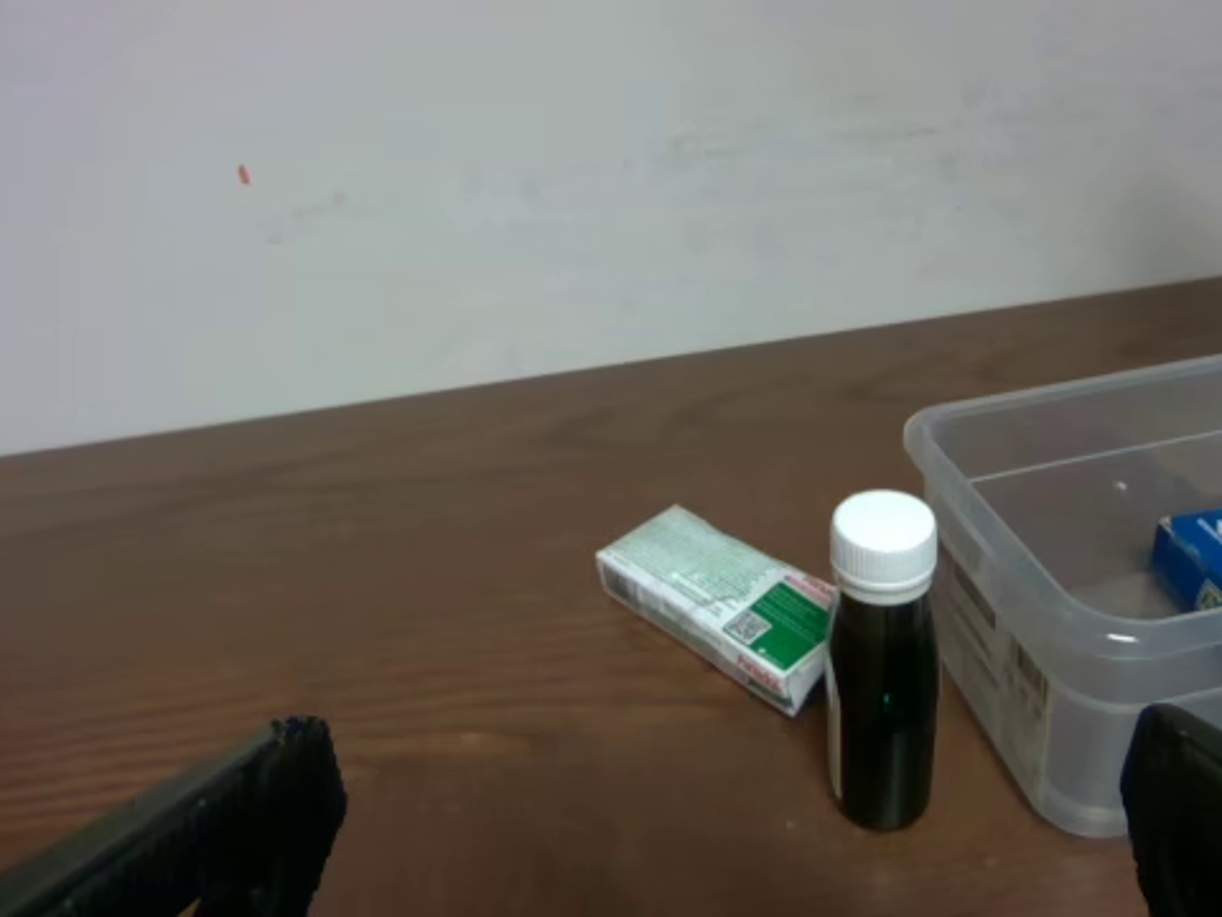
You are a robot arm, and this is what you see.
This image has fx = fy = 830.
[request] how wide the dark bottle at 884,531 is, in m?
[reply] The dark bottle at 884,531: about 0.032m.
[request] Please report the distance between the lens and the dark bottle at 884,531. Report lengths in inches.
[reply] The depth is 9.0in.
